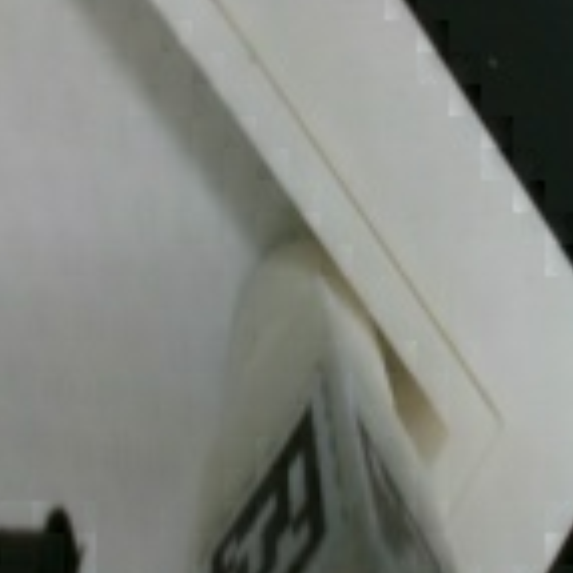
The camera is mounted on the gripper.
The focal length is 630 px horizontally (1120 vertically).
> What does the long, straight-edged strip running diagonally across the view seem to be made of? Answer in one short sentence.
It seems to be made of plastic or stiff card.
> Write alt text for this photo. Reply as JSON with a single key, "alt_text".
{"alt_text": "Blurry close-up of a pale item with a dark printed design resting against a white raised edge."}
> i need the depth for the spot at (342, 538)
Approx. 7.1 cm.
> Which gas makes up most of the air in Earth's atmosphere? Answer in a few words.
Nitrogen
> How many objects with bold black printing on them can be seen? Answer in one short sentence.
There is one object with bold black printing.
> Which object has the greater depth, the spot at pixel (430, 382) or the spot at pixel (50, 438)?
The spot at pixel (50, 438).
